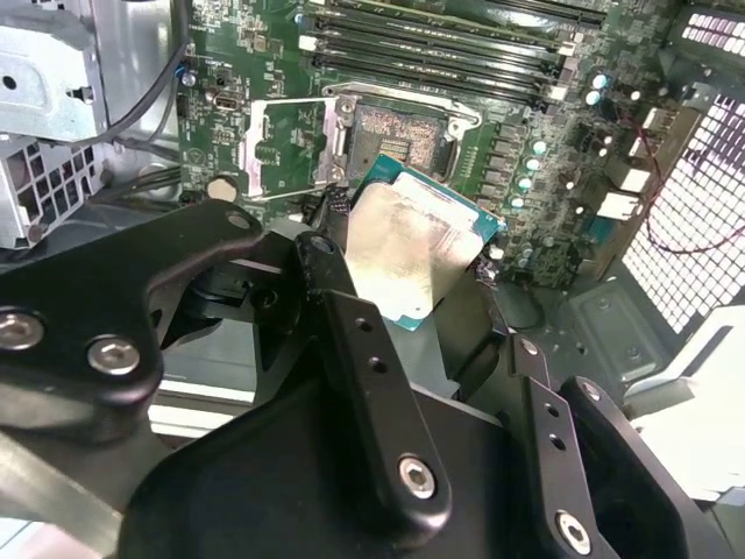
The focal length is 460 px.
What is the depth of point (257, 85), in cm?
28.6
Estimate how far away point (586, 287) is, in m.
0.338
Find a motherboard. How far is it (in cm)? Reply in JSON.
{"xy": [501, 98], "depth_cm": 28.6}
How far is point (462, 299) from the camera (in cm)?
14.4
